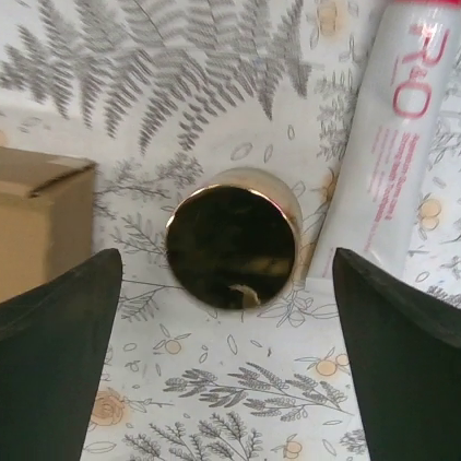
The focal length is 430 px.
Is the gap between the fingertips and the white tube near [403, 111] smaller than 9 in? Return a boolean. True
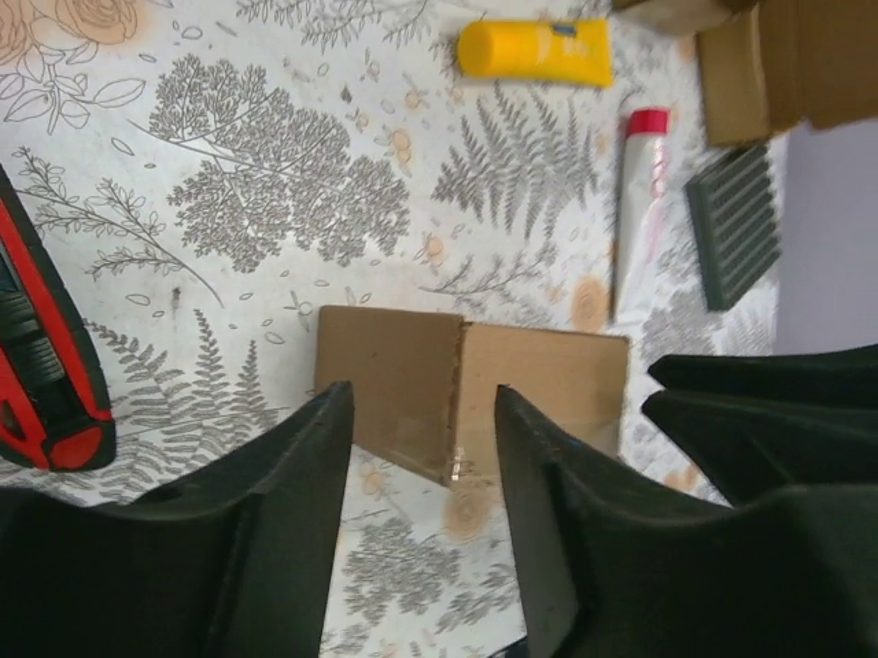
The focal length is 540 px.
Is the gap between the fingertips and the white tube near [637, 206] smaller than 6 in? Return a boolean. False
